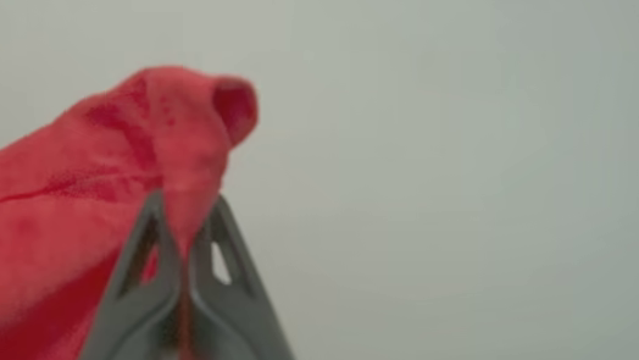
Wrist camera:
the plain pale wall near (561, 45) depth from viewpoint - 0.423 m
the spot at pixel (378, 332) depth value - 0.397 m
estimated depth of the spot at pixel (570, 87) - 0.419 m
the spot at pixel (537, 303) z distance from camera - 0.388 m
